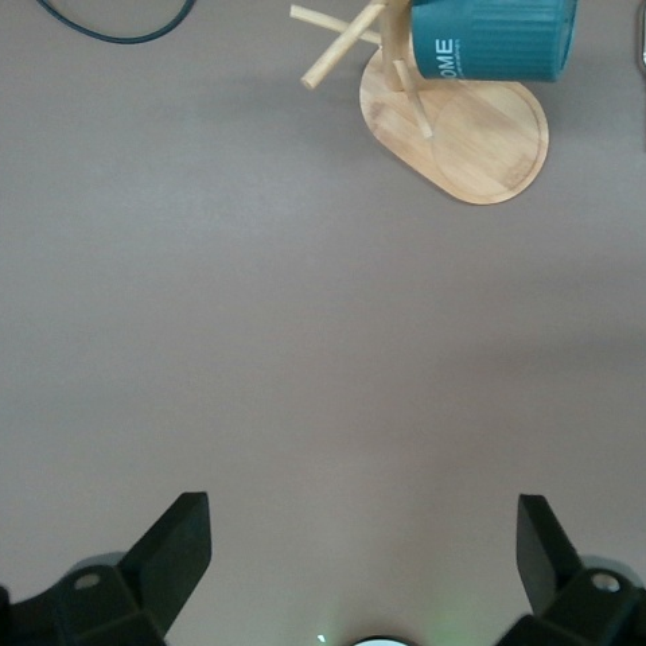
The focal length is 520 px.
For the gripper to line up with the cup near 493,38, what vertical move in the end effector's frame is needed?
a. down 23 centimetres b. up 23 centimetres
=> b
Estimate how far the cup near 493,38 sits to the left or right of the gripper tips.
a. right 7 centimetres b. left 7 centimetres
=> a
How far does the camera sit from the cup near 493,38?
a. 34 centimetres b. 11 centimetres c. 58 centimetres d. 20 centimetres
=> a
